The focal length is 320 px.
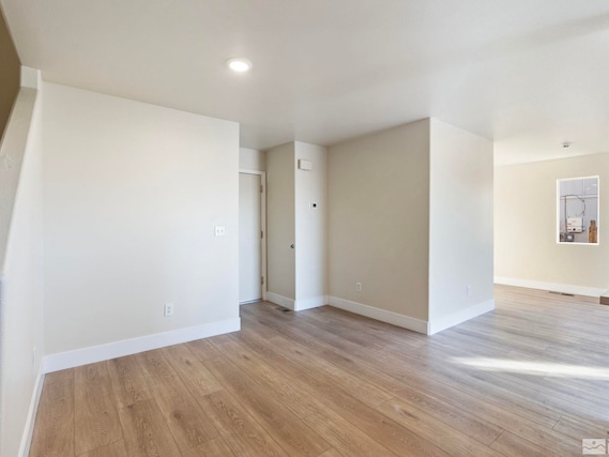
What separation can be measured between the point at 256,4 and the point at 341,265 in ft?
11.5

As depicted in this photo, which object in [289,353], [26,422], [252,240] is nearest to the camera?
[26,422]

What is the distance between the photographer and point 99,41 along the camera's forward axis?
2.04 meters

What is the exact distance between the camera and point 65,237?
2699 mm

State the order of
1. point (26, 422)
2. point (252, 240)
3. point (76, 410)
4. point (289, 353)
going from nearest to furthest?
point (26, 422) < point (76, 410) < point (289, 353) < point (252, 240)

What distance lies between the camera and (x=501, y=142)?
460 centimetres

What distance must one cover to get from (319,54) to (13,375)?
8.10 ft

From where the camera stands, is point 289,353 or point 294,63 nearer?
point 294,63

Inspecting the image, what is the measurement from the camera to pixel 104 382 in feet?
8.12

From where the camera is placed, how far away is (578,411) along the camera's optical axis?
2.08 meters

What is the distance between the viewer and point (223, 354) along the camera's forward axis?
119 inches

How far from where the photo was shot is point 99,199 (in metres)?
2.84

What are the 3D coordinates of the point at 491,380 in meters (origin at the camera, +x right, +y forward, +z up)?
(1.50, 2.52, -1.21)

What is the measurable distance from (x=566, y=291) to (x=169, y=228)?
6.54m

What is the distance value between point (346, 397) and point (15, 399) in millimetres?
1882

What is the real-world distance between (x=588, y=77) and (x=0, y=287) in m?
3.97

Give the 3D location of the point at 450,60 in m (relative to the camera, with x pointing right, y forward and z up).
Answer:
(1.05, 2.27, 1.21)

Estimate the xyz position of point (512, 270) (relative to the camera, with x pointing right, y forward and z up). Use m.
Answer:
(4.13, 6.27, -0.83)

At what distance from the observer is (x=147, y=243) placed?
309cm

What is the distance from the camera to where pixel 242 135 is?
418 cm

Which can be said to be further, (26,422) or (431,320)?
(431,320)

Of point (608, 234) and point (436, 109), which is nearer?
point (436, 109)

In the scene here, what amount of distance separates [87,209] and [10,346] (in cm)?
169
